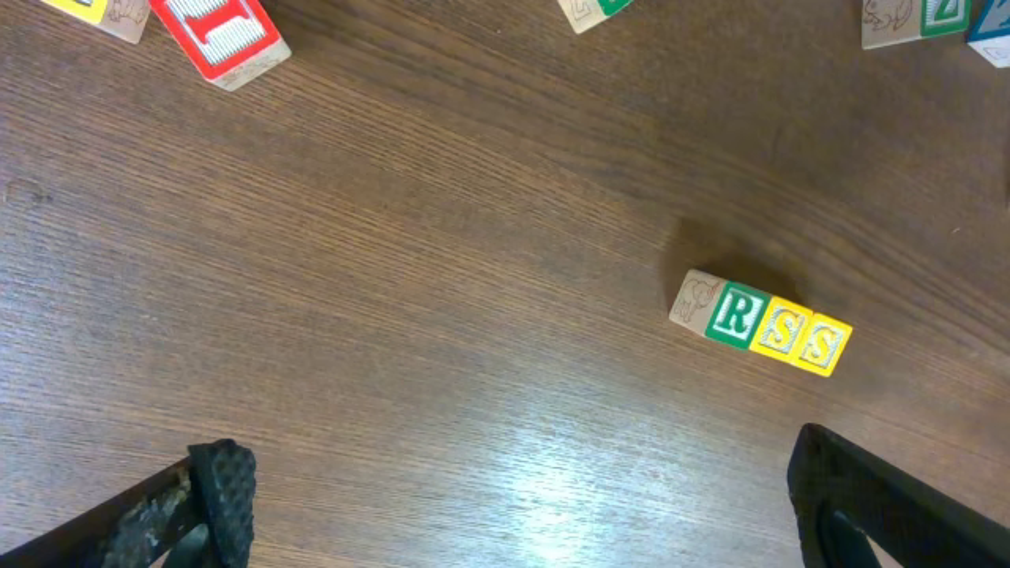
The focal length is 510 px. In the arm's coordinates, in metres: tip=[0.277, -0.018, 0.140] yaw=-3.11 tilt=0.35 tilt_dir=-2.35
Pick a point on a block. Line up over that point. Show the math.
Block: pixel (226, 33)
Going straight down, the gripper lands at: (419, 288)
Offset right in the image ≈ -0.065 m
Offset up in the image ≈ 0.099 m
Image right, in the arm's axes = (cos(yaw), sin(yaw)) = (cos(-3.11), sin(-3.11)) = (-1.000, -0.032)
Image up, in the arm's axes = (-sin(yaw), cos(yaw)) = (0.032, -1.000)
Move = offset right * image right + offset up * image up = -0.065 * (-1.000, -0.032) + 0.099 * (0.032, -1.000) = (0.068, -0.097) m
Target = tip + move = (0.277, -0.018) + (0.068, -0.097) = (0.345, -0.115) m
Distance to move = sqrt(0.068^2 + (-0.097)^2) = 0.118 m
Already lined up (within 0.02 m)? 0.118 >= 0.02, so no
